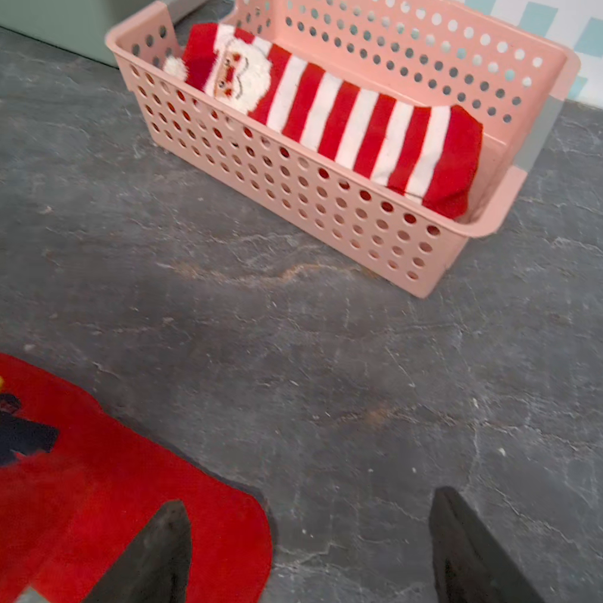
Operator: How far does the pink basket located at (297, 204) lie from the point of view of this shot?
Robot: 294 millimetres
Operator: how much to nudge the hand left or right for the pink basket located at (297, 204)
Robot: 6 millimetres to the left
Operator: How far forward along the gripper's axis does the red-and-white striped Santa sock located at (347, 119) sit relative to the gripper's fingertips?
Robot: 276 millimetres
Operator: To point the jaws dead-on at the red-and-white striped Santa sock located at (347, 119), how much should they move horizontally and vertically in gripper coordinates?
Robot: 32 millimetres to the right, then 69 millimetres up
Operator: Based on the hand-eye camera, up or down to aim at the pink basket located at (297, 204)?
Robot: up
